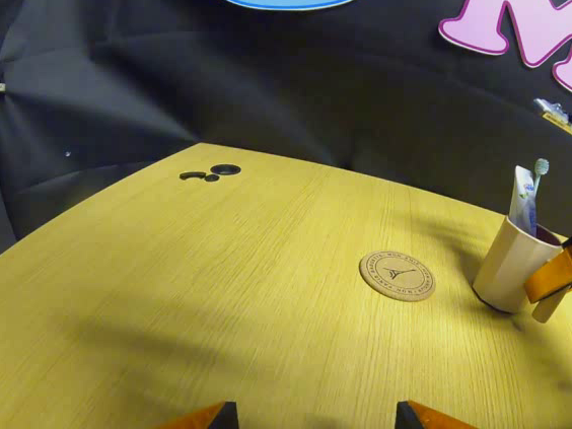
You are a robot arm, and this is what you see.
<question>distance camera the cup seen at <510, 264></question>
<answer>11.0 inches</answer>
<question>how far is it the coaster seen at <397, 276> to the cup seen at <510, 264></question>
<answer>5.1 inches</answer>
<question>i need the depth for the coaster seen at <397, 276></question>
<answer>13.5 inches</answer>
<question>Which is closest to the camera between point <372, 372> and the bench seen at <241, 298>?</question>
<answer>point <372, 372></answer>
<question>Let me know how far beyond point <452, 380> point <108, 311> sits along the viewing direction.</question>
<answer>1.5 inches</answer>
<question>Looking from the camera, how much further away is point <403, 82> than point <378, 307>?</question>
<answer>7.6 inches</answer>
